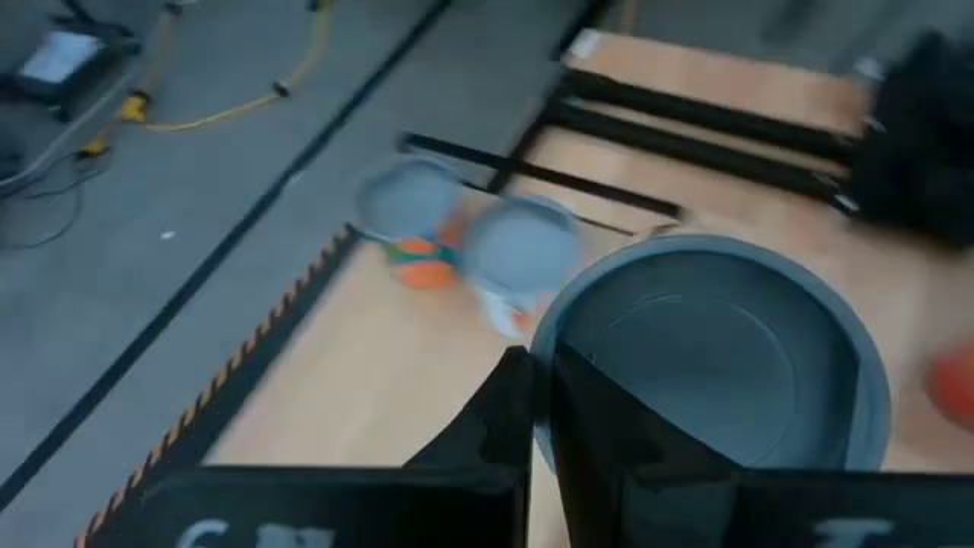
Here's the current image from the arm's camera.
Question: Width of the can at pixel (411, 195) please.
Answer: 62 millimeters.

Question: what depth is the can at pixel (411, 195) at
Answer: 301 millimeters.

